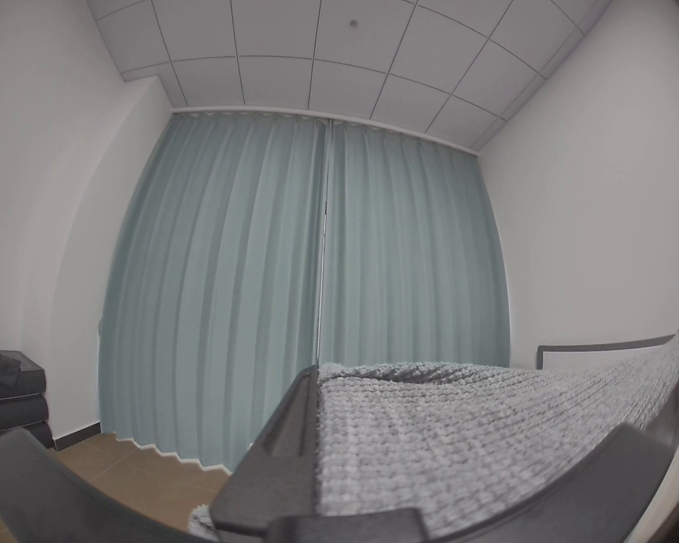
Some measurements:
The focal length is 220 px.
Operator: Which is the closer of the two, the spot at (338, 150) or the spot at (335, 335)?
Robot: spot at (335, 335)
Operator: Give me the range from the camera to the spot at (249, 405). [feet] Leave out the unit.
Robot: 4
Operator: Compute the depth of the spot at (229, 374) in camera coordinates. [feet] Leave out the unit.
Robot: 4
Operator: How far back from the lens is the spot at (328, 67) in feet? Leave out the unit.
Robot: 4
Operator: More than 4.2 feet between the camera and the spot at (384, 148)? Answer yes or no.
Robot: Yes
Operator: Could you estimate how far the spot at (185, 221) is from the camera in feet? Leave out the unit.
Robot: 4
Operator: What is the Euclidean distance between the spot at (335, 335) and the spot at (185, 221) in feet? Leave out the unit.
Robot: 4
